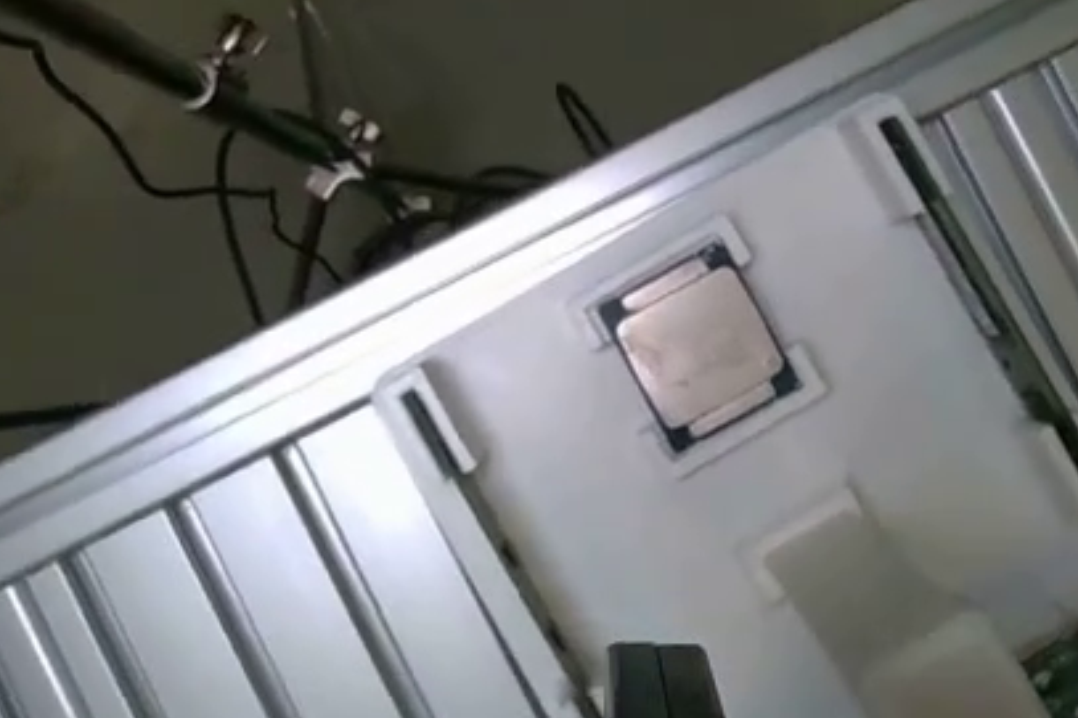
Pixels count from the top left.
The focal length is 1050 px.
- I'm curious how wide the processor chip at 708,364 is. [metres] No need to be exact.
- 0.04 m
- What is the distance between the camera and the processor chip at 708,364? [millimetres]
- 322 mm
